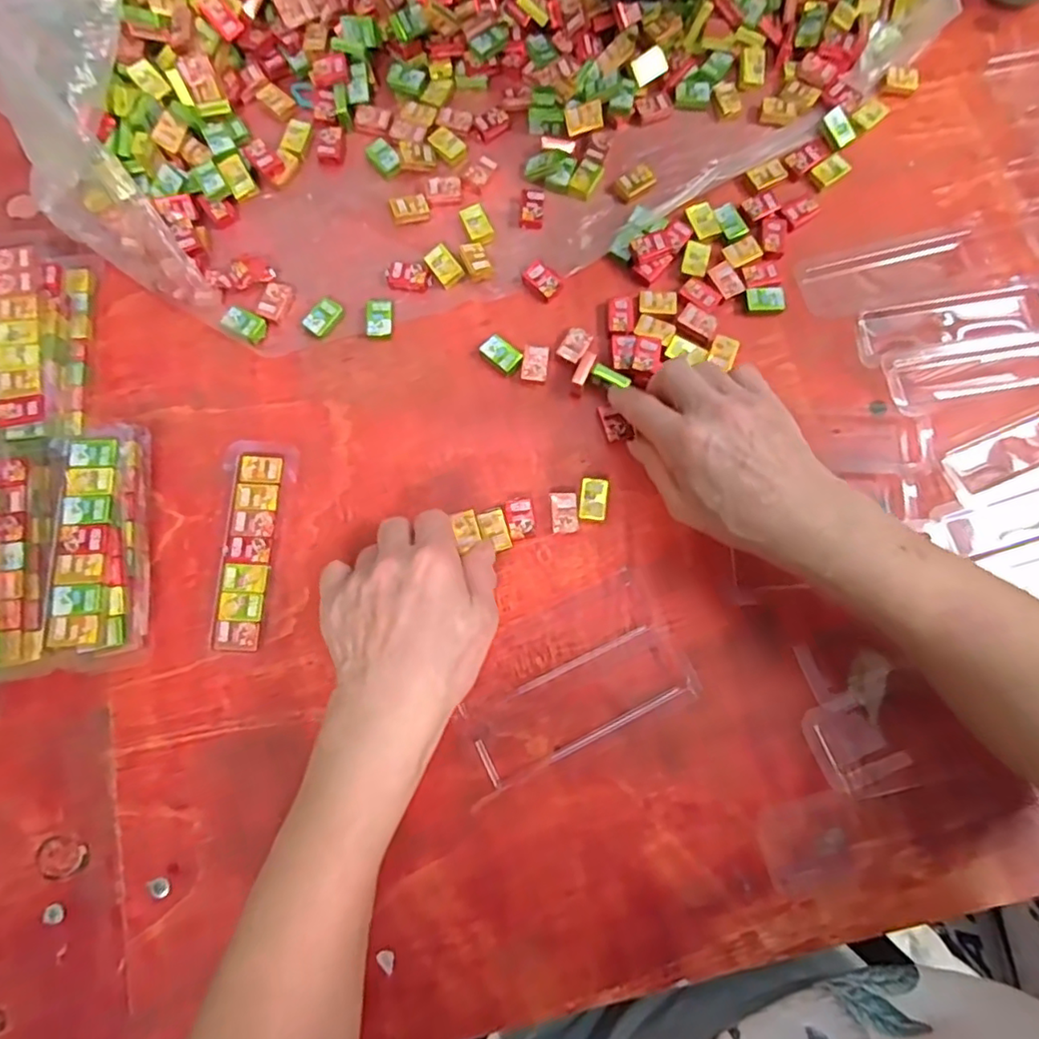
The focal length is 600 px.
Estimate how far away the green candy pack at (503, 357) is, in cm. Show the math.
Opposite edges: (482, 342), (519, 368)
Physical span: about 3.0 cm
Span in the image = sqrt((519 - 482)^2 + (368 - 342)^2) = 45 px
Distance from the camera = focal length * physical span / span in the image = 600 * 3.0 / 45 = 40.0 cm
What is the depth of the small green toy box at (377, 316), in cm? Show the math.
Opposite edges: (379, 299), (379, 339)
Physical span: about 2.7 cm
Span in the image = 339 - 299 = 40 px
Distance from the camera = focal length * physical span / span in the image = 600 * 2.7 / 40 = 40.5 cm
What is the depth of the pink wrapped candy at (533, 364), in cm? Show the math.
Opposite edges: (534, 345), (534, 383)
Physical span: about 2.5 cm
Span in the image = 383 - 345 = 38 px
Distance from the camera = focal length * physical span / span in the image = 600 * 2.5 / 38 = 39.5 cm
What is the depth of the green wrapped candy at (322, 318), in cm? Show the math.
Opposite edges: (337, 301), (309, 335)
Physical span: about 2.9 cm
Span in the image = sqrt((337 - 309)^2 + (335 - 301)^2) = 44 px
Distance from the camera = focal length * physical span / span in the image = 600 * 2.9 / 44 = 39.5 cm
